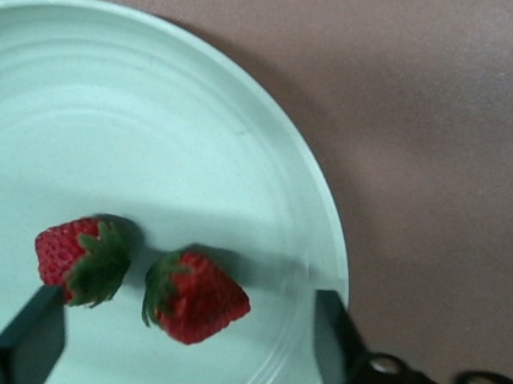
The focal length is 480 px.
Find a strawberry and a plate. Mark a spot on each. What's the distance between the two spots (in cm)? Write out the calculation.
Strawberry: at (192, 301), depth ≈ 16.5 cm
Plate: at (23, 114), depth ≈ 18.1 cm
Difference in the image plane ≈ 9.3 cm
Depth difference = 18.1 - 16.5 = 1.6 cm
Straight-line distance = √(difference in the image plane² + depth difference²) = √(9.3² + 1.6²) = 9.4 cm
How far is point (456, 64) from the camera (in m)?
0.16
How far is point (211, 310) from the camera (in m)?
0.17
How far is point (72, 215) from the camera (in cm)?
18.8
